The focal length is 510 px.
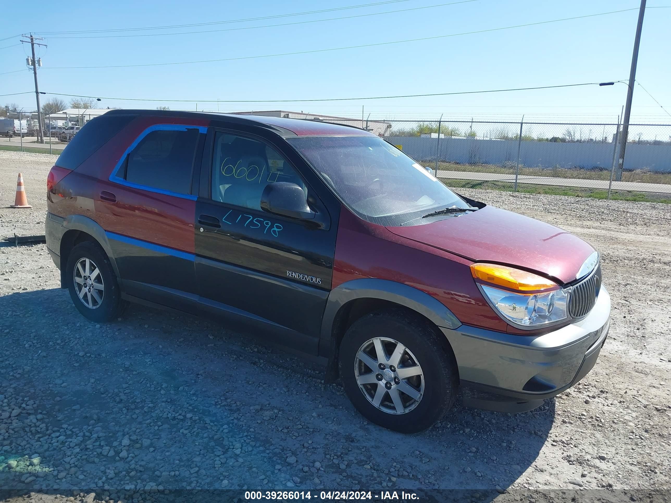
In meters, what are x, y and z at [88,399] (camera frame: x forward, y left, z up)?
(3.60, 1.75, -1.05)

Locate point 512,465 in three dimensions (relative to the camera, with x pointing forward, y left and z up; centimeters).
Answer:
(308, -107, -130)

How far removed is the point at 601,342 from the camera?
338cm

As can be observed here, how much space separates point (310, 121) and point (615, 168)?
69.4ft

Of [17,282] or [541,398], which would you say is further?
[17,282]

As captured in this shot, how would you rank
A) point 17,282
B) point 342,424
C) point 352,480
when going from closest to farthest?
point 352,480 → point 342,424 → point 17,282

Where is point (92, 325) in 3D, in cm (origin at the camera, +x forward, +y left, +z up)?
(491, 235, -72)

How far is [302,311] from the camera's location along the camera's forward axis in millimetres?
3564

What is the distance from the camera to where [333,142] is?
410cm

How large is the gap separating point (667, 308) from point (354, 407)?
4.22 meters

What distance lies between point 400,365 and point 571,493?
3.84 feet

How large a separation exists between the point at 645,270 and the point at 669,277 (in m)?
0.37

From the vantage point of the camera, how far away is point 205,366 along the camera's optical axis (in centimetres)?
417

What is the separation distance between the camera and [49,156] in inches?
988

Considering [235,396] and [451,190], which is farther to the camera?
[451,190]

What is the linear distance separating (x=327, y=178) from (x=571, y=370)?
6.55 ft

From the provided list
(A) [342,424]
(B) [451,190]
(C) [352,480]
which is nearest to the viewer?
(C) [352,480]

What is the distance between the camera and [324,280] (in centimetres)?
342

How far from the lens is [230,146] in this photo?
13.2ft

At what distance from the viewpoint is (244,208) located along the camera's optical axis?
3.83 metres

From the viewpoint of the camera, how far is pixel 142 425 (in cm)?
332

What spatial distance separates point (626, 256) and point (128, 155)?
7388 millimetres

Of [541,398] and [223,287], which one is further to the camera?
[223,287]
